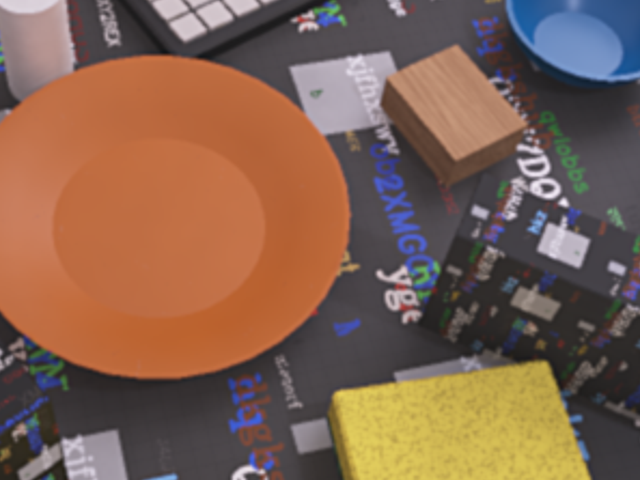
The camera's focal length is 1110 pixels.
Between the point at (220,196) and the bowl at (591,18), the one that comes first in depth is the point at (220,196).
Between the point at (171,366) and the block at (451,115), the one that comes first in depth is the point at (171,366).
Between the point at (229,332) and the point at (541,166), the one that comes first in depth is the point at (229,332).
